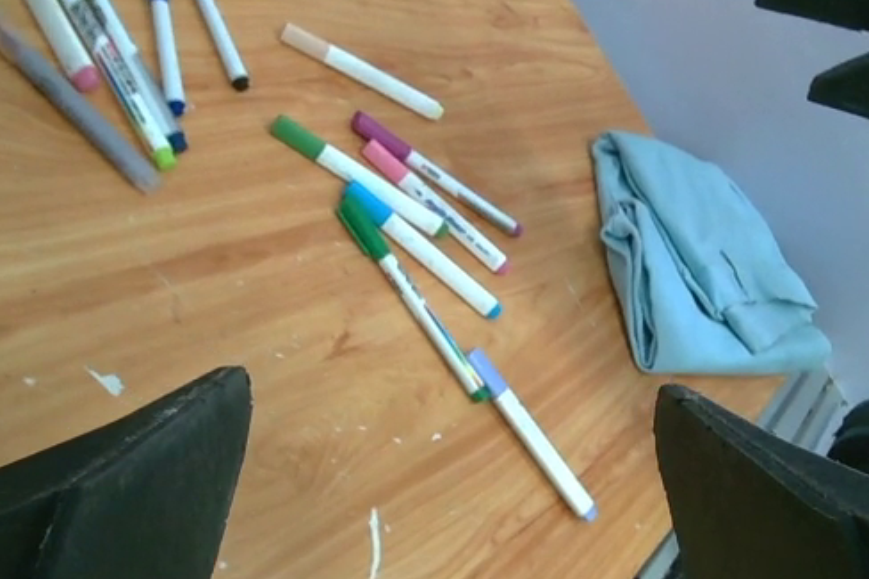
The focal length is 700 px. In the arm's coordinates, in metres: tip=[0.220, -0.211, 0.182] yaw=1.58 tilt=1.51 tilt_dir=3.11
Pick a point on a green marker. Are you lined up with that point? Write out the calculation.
Green marker: at (353, 216)
Spot straight below the gripper: (172, 563)
Offset right in the picture ≈ 0.049 m
Offset up in the picture ≈ 0.201 m
Picture right, in the arm's axes = (cos(yaw), sin(yaw)) = (cos(1.58), sin(1.58)) = (-0.009, 1.000)
Picture up, in the arm's axes = (-sin(yaw), cos(yaw)) = (-1.000, -0.009)
Move = offset right × picture right + offset up × picture up = 0.049 × (-0.009, 1.000) + 0.201 × (-1.000, -0.009) = (-0.201, 0.047) m
Goal = tip + move = (0.220, -0.211) + (-0.201, 0.047) = (0.019, -0.164) m
Length of the move = √((-0.201)² + 0.047²) = 0.206 m
Lined up (within 0.02 m)? 0.206 ≥ 0.02, so no
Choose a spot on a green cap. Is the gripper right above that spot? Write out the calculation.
Green cap: at (285, 127)
Spot straight below the gripper: (172, 563)
Offset right in the picture ≈ -0.002 m
Offset up in the picture ≈ 0.238 m
Picture right, in the arm's axes = (cos(yaw), sin(yaw)) = (cos(1.58), sin(1.58)) = (-0.009, 1.000)
Picture up, in the arm's axes = (-sin(yaw), cos(yaw)) = (-1.000, -0.009)
Move = offset right × picture right + offset up × picture up = -0.002 × (-0.009, 1.000) + 0.238 × (-1.000, -0.009) = (-0.238, -0.004) m
Goal = tip + move = (0.220, -0.211) + (-0.238, -0.004) = (-0.018, -0.215) m
Length of the move = √((-0.238)² + (-0.004)²) = 0.238 m
Lined up (within 0.02 m)? 0.238 ≥ 0.02, so no
